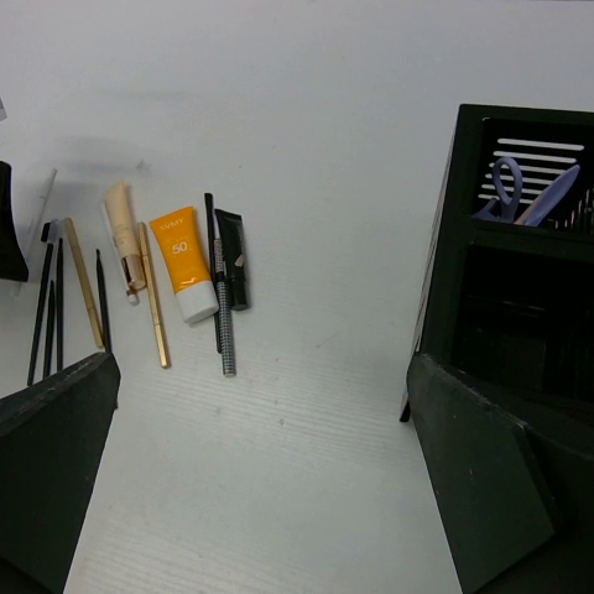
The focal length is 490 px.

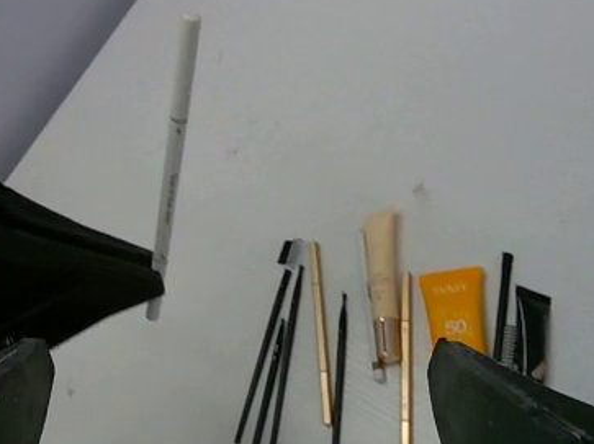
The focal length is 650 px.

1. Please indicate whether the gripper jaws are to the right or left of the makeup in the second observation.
Left
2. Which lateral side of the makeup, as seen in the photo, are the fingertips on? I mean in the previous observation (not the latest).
Right
